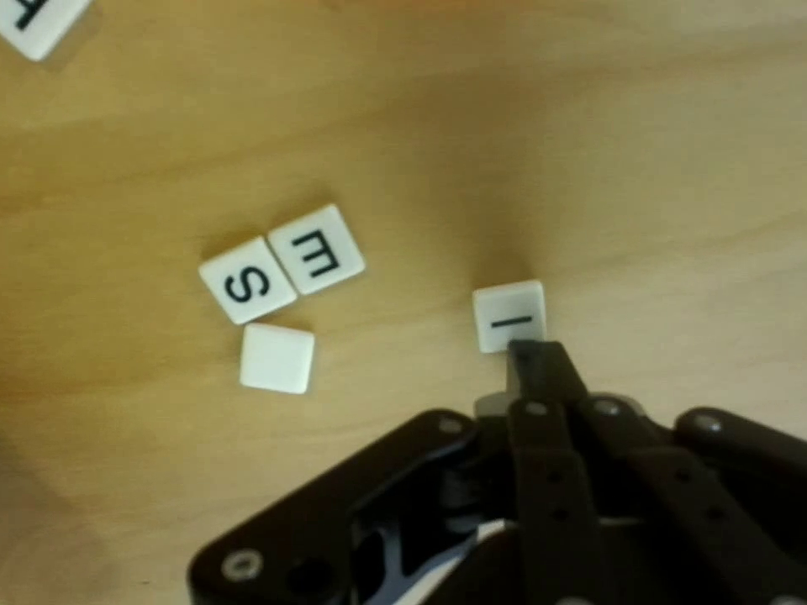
Operator: Looking at the picture, what's the actual width of the blank tile in cm? No need to be exact. Digits only.
Robot: 2
Operator: How far back from the lens is the blank tile in cm? No need to be exact. Digits only.
Robot: 17
